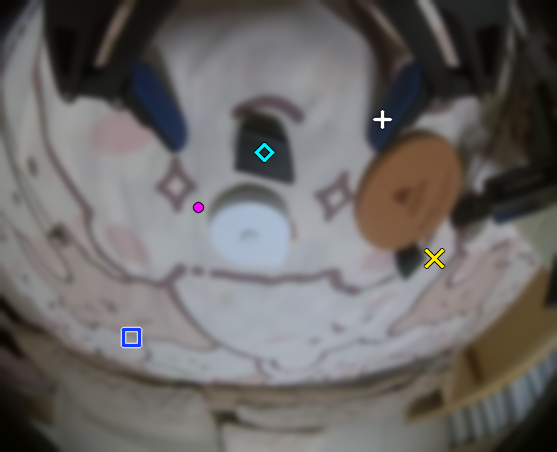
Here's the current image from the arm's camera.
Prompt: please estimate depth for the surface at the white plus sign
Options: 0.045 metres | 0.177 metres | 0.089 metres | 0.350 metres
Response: 0.089 metres

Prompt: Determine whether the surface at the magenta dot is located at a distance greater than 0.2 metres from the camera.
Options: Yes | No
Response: No

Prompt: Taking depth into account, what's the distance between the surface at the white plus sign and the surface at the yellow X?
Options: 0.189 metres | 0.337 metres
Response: 0.189 metres

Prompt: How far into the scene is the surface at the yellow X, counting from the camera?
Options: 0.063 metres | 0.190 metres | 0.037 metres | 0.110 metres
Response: 0.190 metres

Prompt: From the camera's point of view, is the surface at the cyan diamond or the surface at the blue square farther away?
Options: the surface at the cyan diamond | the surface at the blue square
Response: the surface at the blue square

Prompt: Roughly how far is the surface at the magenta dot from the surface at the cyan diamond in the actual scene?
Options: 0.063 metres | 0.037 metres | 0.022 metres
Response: 0.063 metres

